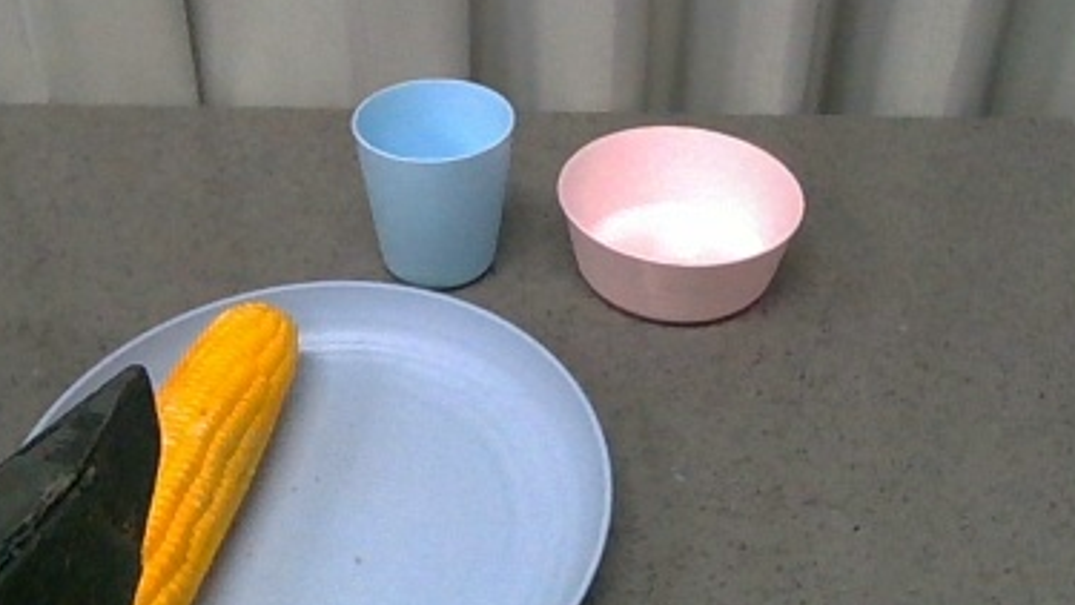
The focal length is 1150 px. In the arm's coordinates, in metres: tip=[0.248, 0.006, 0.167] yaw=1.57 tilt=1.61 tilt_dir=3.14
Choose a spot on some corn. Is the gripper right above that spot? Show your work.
Corn: at (210, 471)
Spot straight below the gripper: below the picture
Error right in the picture ≈ -0.119 m
Error up in the picture ≈ 0.225 m
Picture right, in the arm's axes = (cos(yaw), sin(yaw)) = (cos(1.57), sin(1.57)) = (0.001, 1.000)
Picture up, in the arm's axes = (-sin(yaw), cos(yaw)) = (-1.000, 0.001)
Move = error right × picture right + error up × picture up = -0.119 × (0.001, 1.000) + 0.225 × (-1.000, 0.001) = (-0.225, -0.119) m
New position = tip + move = (0.248, 0.006) + (-0.225, -0.119) = (0.023, -0.113) m
Length of the move = √((-0.225)² + (-0.119)²) = 0.255 m
Lined up (within 0.02 m)? 0.255 ≥ 0.02, so no
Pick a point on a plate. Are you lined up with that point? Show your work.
Plate: at (422, 546)
Spot straight below the gripper: below the picture
Error right in the picture ≈ -0.046 m
Error up in the picture ≈ 0.225 m
Picture right, in the arm's axes = (cos(yaw), sin(yaw)) = (cos(1.57), sin(1.57)) = (0.001, 1.000)
Picture up, in the arm's axes = (-sin(yaw), cos(yaw)) = (-1.000, 0.001)
Move = error right × picture right + error up × picture up = -0.046 × (0.001, 1.000) + 0.225 × (-1.000, 0.001) = (-0.225, -0.046) m
New position = tip + move = (0.248, 0.006) + (-0.225, -0.046) = (0.023, -0.040) m
Length of the move = √((-0.225)² + (-0.046)²) = 0.230 m
Lined up (within 0.02 m)? 0.230 ≥ 0.02, so no
